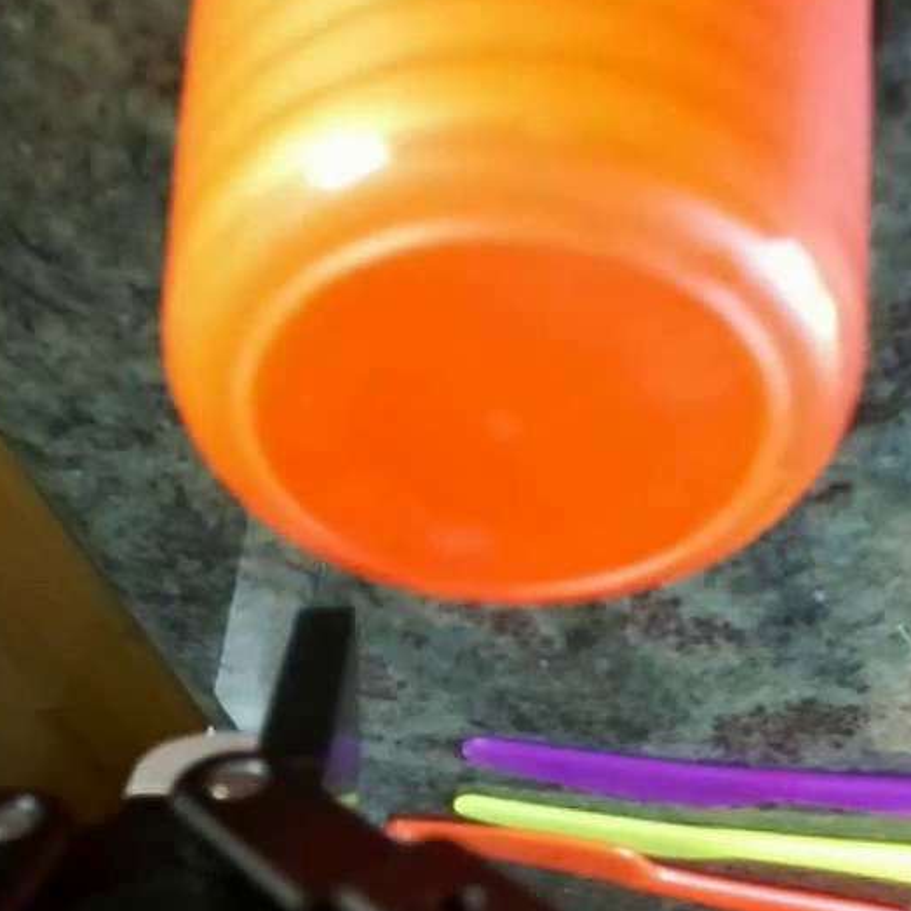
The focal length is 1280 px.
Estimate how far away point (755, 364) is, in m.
0.10
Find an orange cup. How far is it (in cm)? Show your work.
Location: (514, 401)
Edge pixels: (166, 249), (870, 249)
Span in the image = 870 - 166 = 704 px
True span ~ 5.5 cm
Distance from the camera = focal length * true span / span in the image = 1280 * 5.5 / 704 = 10.0 cm
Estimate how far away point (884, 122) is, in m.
0.18
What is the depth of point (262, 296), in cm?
9.5
